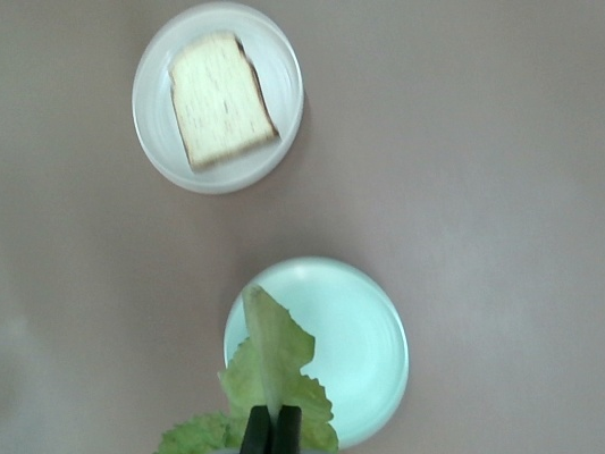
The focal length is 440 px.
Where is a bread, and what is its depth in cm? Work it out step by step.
Position in the image: (221, 114)
Opposite edges: (194, 42), (236, 154)
Apparent size = sqrt((236 - 194)^2 + (154 - 42)^2) = 120 px
Actual size: about 13.7 cm
Depth = focal length * actual size / apparent size = 440 * 13.7 / 120 = 50.2 cm
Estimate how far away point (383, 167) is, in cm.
46.9
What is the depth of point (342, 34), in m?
0.472
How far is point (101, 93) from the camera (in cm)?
53.4
